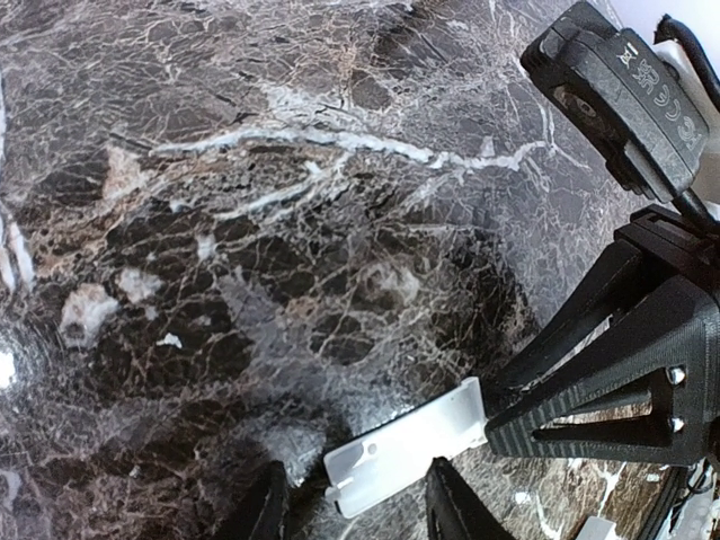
As seen in the photo, which lies farther from the camera: the surface at (440, 474) or the surface at (317, 399)?
(A) the surface at (440, 474)
(B) the surface at (317, 399)
B
Work out which of the surface at (387, 445) and the surface at (467, 263) is closer to the camera.
(A) the surface at (387, 445)
(B) the surface at (467, 263)
A
how far between the surface at (467, 263) and the surface at (317, 399)
(A) 0.073 metres
(B) 0.144 metres
A
